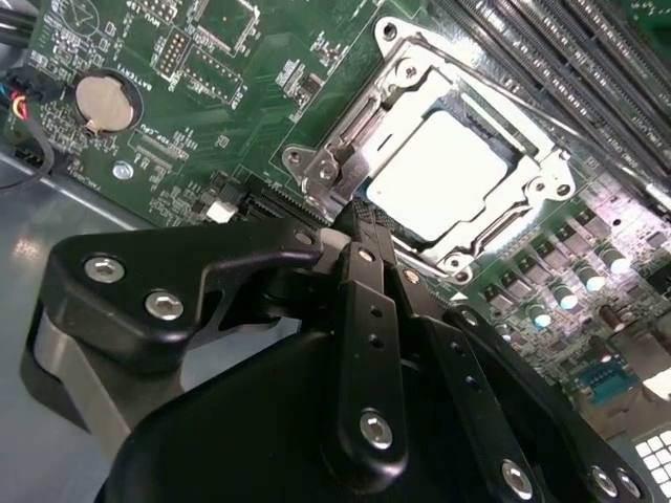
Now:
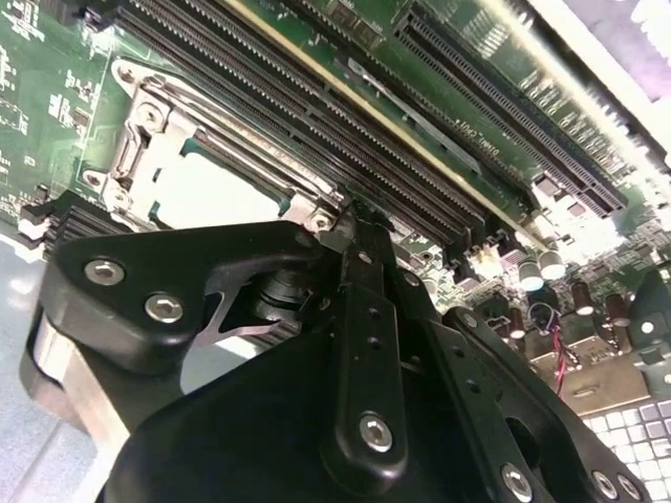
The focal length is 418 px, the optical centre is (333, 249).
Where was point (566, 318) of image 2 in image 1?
out of view
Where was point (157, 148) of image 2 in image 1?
[400, 109]
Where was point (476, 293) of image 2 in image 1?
[660, 259]
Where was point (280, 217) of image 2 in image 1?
[504, 182]
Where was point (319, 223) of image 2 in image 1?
[538, 187]
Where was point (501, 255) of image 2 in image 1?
out of view
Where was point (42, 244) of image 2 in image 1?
hidden
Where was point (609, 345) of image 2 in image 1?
out of view
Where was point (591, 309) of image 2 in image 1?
out of view
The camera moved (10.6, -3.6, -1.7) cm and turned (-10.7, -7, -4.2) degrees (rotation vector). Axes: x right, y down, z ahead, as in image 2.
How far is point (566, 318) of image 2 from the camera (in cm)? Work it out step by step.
In image 1: out of view, so can't triangulate
Depth ≈ 17.8 cm
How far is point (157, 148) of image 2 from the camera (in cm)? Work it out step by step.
In image 1: (400, 109)
Lens distortion: small
Without the rotation = (400, 109) rotated by (10.7, 7, 4.2) degrees = (477, 17)
Disparity in x = 477 - 157 = 320 px
Pixels from centre = 477 - 333 = 144 px
Depth = (focal length · move right - pixels from centre · move ahead) / disparity = (418 · 10.6 - 144 · (-1.7)) / 320 = (4430.8 - (-244.8)) / 320 = 4675.6 / 320 = 14.6 cm
